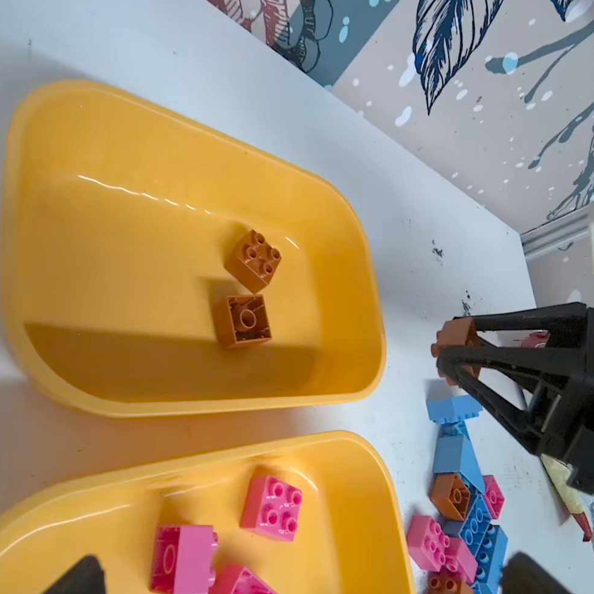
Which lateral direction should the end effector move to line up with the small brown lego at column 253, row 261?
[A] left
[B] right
A
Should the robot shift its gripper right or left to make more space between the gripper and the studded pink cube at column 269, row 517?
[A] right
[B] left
A
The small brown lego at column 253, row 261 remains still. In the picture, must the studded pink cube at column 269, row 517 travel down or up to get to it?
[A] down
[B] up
B
